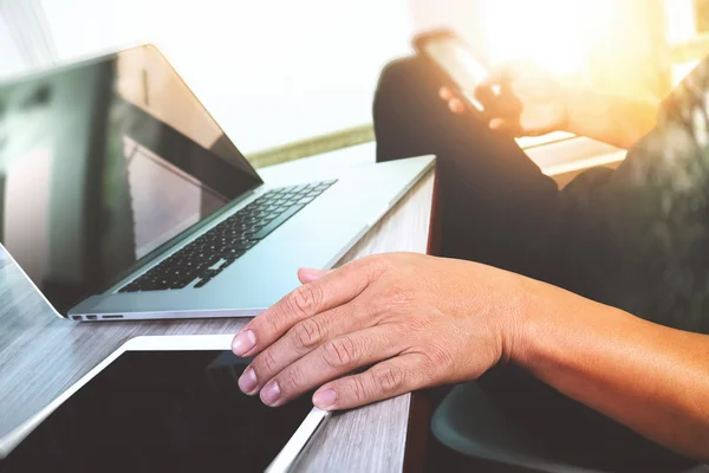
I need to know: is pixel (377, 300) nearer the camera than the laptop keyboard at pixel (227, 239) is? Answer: yep
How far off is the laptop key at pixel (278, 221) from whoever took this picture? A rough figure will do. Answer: approx. 0.60 meters
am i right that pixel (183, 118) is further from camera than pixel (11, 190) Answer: yep
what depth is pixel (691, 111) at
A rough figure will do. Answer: approx. 0.53 meters
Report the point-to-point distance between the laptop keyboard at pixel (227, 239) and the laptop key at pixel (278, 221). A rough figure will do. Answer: approx. 0.05 meters
